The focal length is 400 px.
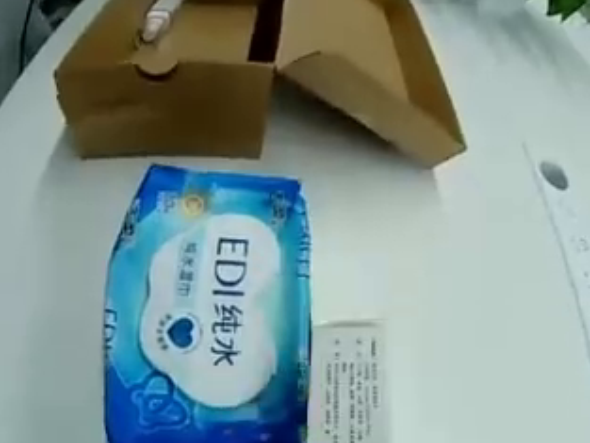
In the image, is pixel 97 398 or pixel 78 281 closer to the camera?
pixel 97 398

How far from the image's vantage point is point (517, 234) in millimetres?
311

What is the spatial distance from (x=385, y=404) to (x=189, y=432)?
0.345 feet

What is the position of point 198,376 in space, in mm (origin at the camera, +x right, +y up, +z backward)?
(-49, -74, -183)

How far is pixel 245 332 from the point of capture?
0.198 meters

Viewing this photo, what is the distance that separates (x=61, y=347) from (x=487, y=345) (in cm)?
28.7

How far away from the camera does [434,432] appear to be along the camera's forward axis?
0.209 metres

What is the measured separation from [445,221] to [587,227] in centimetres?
18.5

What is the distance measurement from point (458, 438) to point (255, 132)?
0.821ft

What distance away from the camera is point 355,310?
9.83 inches

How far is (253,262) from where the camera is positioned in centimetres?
22.0

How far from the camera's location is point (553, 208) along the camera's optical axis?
1.119ft

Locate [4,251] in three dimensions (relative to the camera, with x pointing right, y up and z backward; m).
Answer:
(-0.218, -0.008, -0.241)

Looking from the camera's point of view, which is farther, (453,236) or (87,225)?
(453,236)

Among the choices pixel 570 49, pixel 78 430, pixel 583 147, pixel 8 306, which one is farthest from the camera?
pixel 570 49

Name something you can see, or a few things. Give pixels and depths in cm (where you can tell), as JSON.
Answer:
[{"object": "white label strip", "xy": [577, 266], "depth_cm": 30.5}, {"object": "soft blue wipes pack", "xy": [206, 323], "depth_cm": 19.8}, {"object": "box", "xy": [178, 59]}]

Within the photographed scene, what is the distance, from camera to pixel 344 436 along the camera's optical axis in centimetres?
10.5

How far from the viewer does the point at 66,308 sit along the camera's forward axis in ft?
0.739
